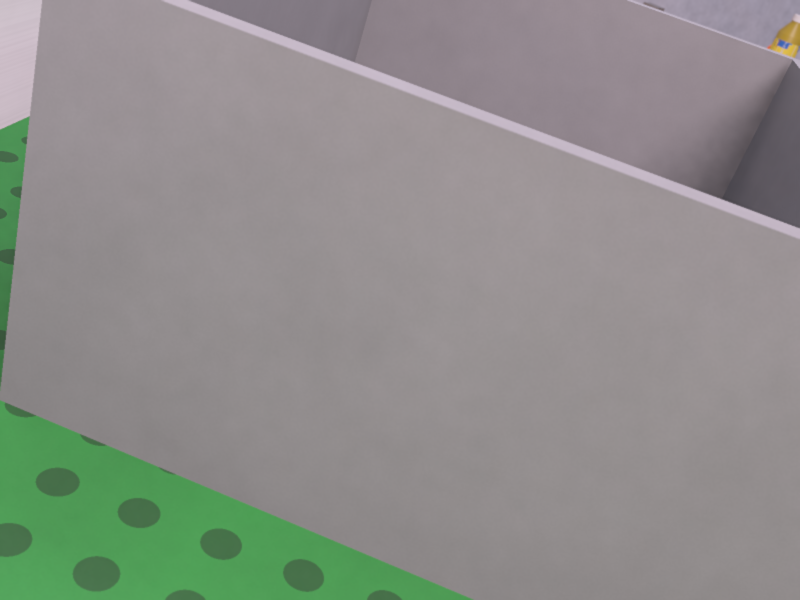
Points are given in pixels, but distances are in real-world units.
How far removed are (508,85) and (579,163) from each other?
15.76 inches

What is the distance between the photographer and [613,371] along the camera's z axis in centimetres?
28.7

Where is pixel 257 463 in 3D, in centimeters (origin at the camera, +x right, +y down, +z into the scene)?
(-5.3, 6.0, 33.7)

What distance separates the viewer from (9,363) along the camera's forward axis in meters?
0.35

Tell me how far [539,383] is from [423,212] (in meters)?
0.07

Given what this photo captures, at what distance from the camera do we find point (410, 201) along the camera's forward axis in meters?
0.28

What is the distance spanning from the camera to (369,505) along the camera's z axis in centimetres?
33.3

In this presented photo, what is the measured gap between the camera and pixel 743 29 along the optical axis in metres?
4.32

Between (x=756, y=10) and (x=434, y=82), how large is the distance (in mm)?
4161

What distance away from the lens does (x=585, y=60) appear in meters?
0.63

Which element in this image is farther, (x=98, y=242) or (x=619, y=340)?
(x=98, y=242)

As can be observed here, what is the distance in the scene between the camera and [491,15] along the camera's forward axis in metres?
0.63

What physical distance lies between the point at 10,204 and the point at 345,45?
0.25m

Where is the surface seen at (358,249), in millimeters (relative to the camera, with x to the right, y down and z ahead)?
(-13, -16, 291)

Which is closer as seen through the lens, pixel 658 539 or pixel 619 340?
pixel 619 340

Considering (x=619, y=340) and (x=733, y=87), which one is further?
(x=733, y=87)

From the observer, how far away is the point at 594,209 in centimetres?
26.7

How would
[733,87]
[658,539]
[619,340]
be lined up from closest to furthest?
[619,340]
[658,539]
[733,87]

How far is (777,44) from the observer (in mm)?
2115

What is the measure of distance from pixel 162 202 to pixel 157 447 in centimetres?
9.9

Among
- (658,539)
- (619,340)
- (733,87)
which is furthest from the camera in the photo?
(733,87)

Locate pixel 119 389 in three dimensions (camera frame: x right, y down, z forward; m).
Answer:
(-0.104, 0.033, 0.339)

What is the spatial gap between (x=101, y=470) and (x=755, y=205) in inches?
15.73
